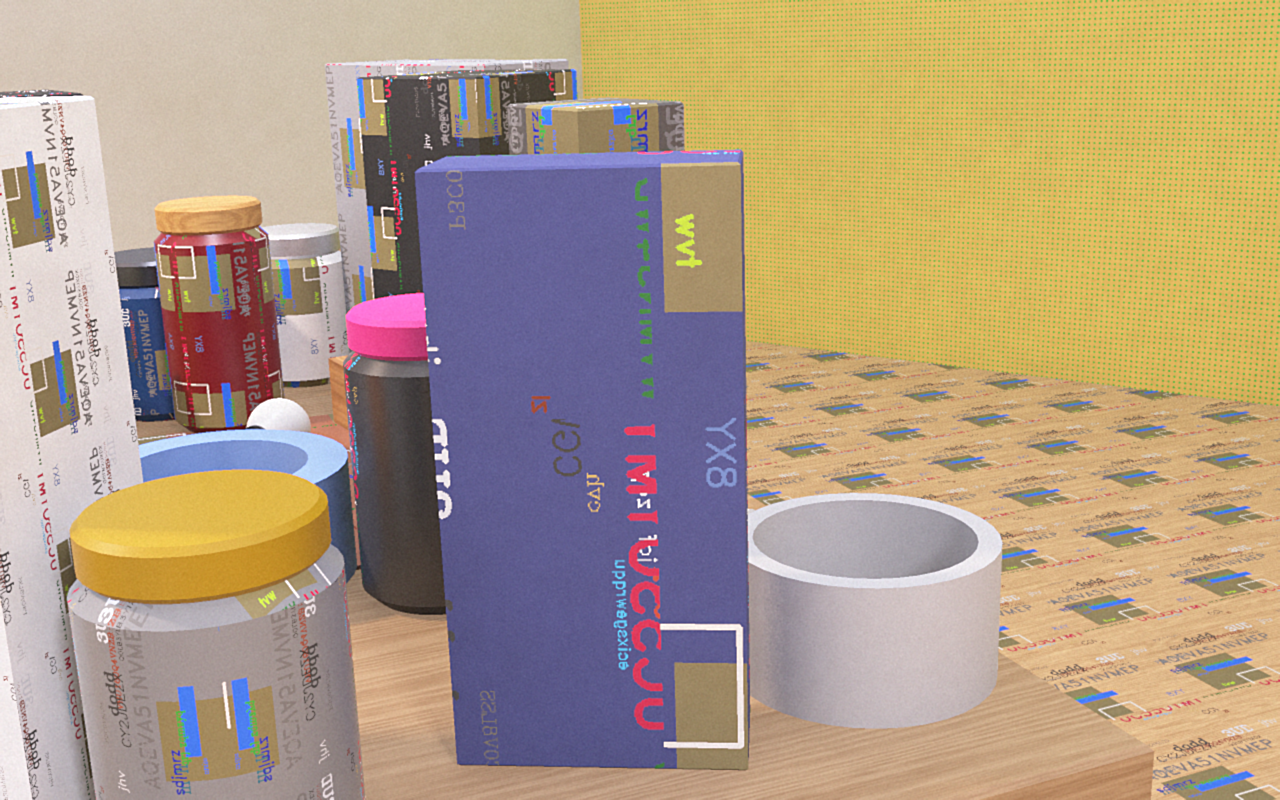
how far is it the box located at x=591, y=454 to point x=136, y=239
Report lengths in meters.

3.127m

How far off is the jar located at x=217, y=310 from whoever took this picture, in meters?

0.778m

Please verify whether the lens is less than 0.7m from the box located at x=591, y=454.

yes

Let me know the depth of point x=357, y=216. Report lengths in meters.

0.881m

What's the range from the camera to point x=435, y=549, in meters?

0.540m

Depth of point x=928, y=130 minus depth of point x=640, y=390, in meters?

3.470m

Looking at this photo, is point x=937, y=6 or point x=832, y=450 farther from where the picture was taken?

point x=937, y=6

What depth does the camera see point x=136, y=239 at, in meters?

3.293m

